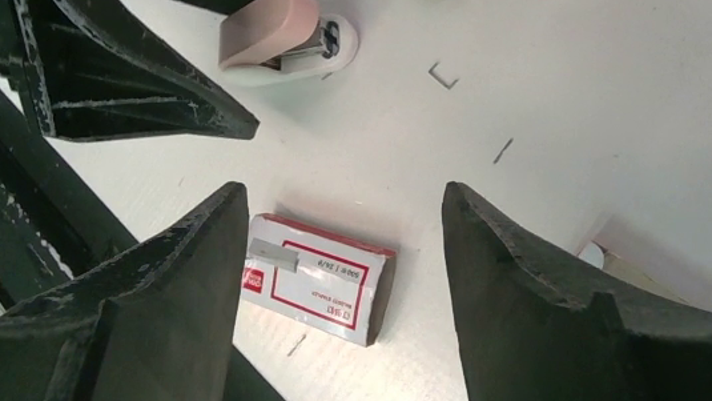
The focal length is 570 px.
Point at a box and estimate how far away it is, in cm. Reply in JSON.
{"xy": [316, 273], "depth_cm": 23.9}
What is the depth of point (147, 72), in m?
0.211
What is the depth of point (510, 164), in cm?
23.2
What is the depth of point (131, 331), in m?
0.067
